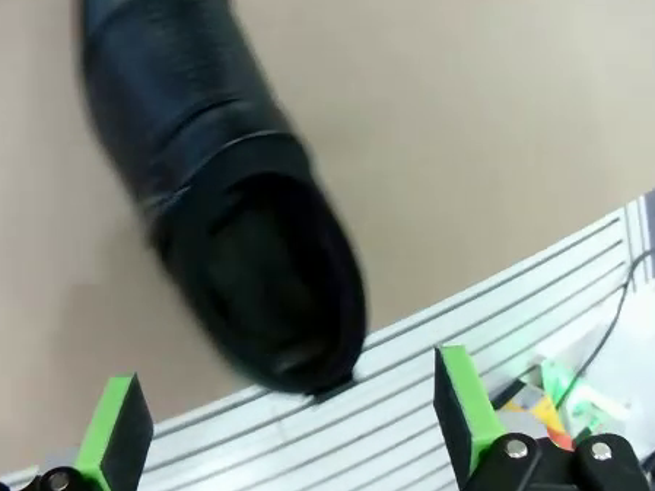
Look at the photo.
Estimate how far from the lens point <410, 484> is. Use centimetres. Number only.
54.6
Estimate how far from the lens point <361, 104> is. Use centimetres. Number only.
31.4
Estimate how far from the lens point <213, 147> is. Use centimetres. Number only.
20.1
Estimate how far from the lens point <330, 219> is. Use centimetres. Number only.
22.5
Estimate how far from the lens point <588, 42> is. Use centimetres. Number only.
37.7
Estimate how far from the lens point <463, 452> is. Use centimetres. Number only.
11.0
